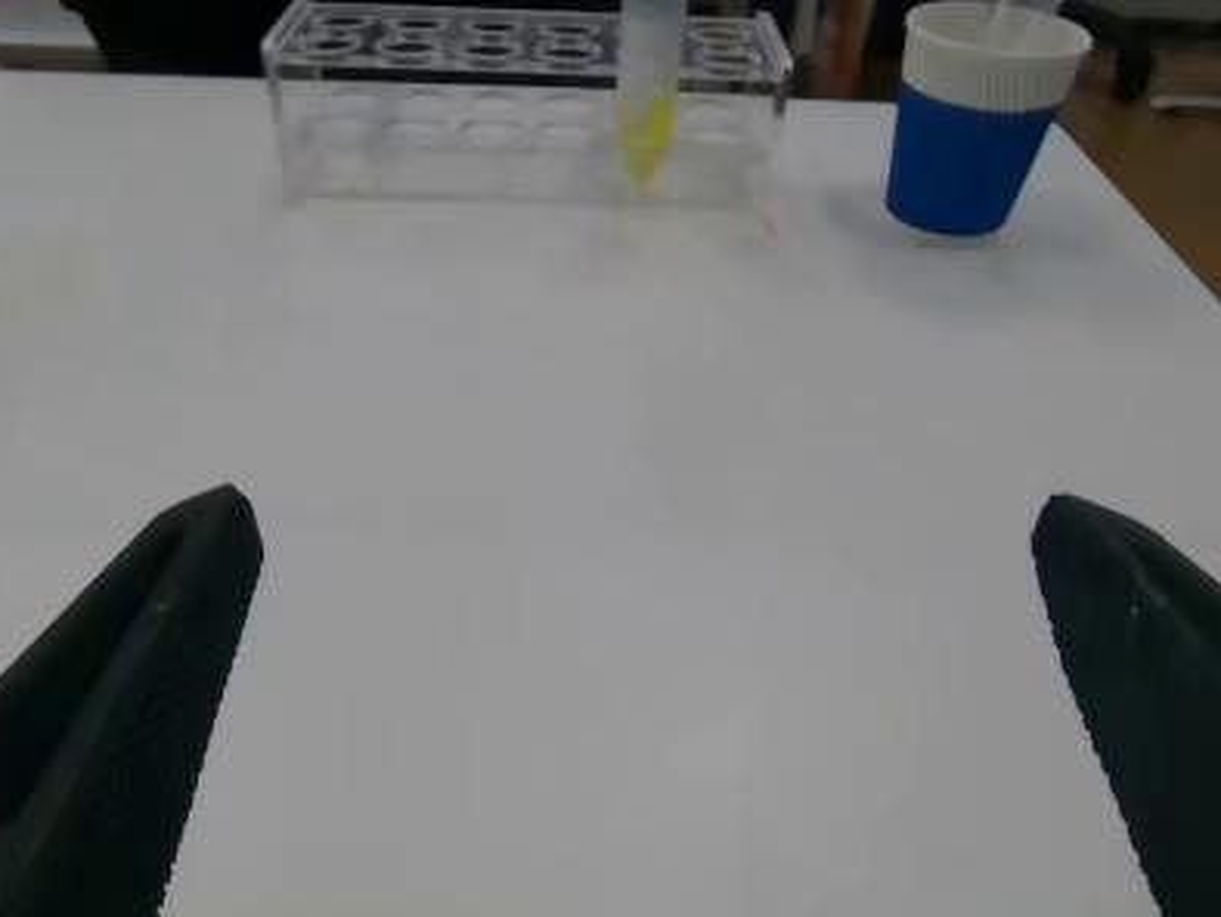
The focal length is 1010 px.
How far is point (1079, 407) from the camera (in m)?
0.390
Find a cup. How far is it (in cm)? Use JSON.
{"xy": [990, 57], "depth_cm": 41.5}
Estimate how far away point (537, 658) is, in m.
0.291
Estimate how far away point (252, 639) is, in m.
0.295
